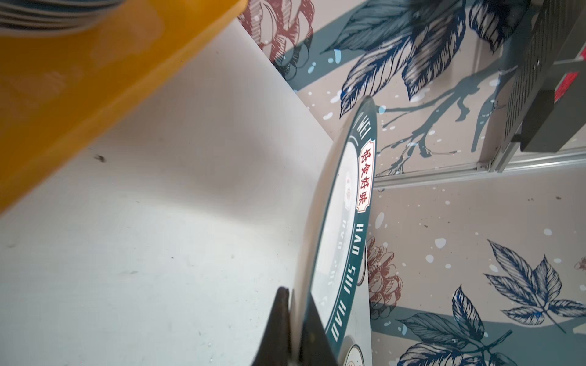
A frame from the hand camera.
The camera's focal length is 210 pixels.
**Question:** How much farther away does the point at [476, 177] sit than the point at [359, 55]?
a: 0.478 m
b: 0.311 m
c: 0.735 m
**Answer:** b

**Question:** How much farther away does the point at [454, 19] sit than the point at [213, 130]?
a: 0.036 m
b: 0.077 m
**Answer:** b

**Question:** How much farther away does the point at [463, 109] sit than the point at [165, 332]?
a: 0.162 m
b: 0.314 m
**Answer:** b

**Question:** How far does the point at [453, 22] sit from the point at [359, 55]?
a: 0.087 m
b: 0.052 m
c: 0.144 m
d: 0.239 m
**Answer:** c

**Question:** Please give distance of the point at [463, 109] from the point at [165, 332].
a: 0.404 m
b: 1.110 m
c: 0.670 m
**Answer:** c

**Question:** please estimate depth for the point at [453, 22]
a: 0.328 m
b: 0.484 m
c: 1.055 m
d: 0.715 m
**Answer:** a

